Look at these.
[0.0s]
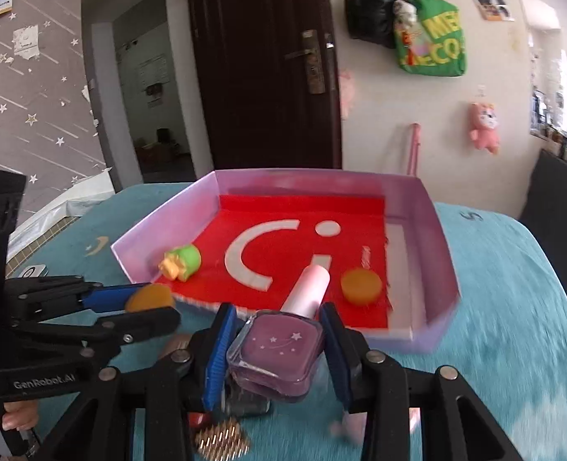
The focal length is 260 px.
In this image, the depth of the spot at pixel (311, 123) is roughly 94 cm.
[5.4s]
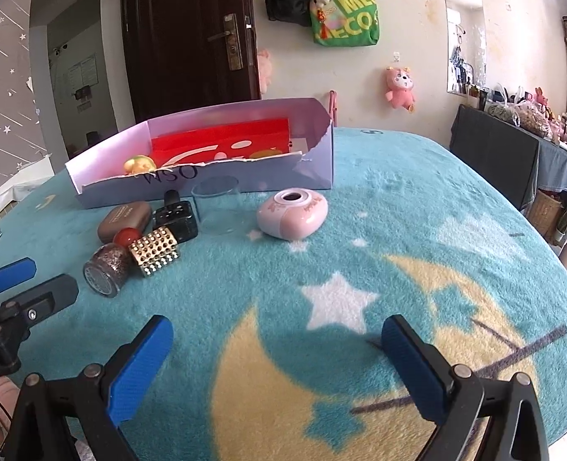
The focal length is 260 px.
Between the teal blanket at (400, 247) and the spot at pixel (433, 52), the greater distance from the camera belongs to the spot at pixel (433, 52).
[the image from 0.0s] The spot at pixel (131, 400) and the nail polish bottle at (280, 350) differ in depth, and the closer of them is the spot at pixel (131, 400).
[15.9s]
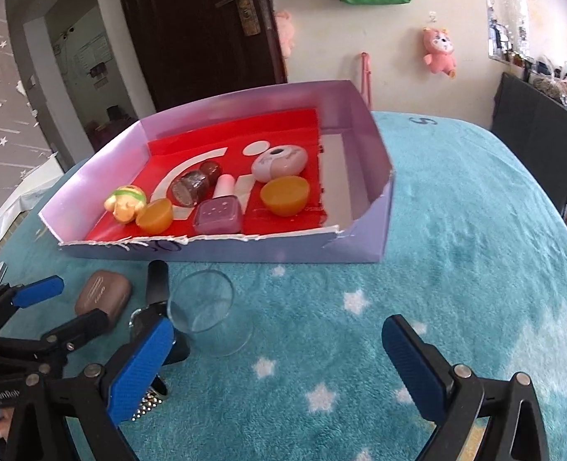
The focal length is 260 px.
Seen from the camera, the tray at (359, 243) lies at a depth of 14 cm.
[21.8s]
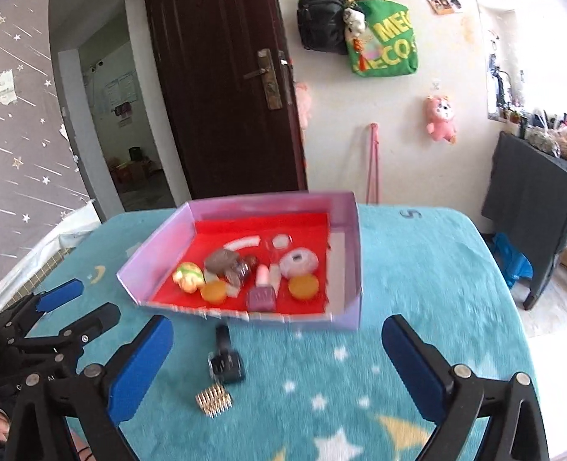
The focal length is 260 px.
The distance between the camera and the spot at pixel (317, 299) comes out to 31 cm.
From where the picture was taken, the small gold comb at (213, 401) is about 19 cm away.
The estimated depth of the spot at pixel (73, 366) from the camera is 10 cm.
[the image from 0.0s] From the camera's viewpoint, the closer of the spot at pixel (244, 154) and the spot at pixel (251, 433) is the spot at pixel (251, 433).
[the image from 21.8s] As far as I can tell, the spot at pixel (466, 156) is 109 cm from the camera.
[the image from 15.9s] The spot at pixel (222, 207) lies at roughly 19 cm from the camera.
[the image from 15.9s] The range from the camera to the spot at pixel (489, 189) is 19 cm.
